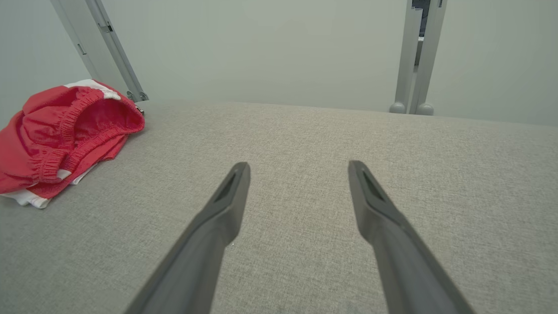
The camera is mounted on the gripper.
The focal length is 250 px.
the spot at pixel [156, 165] to the spot at pixel [439, 154] straight line (millimetres): 352
distance the spot at pixel [112, 272] to the spot at pixel [169, 154] (millimetres): 166
the spot at pixel [19, 25] range from camera (millimetres): 672
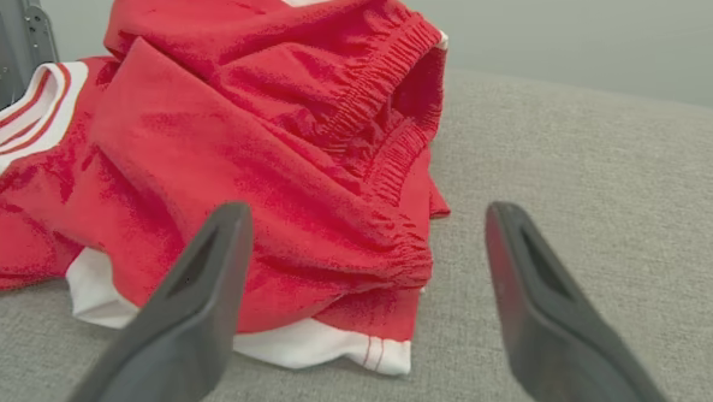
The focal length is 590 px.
the spot at pixel [113, 241] to the spot at pixel [450, 3] straight line (millimetres): 632
distance the spot at pixel [41, 362] to the spot at pixel [440, 49] (millimetres): 235
the spot at pixel [697, 302] range from camera (millimetres): 263
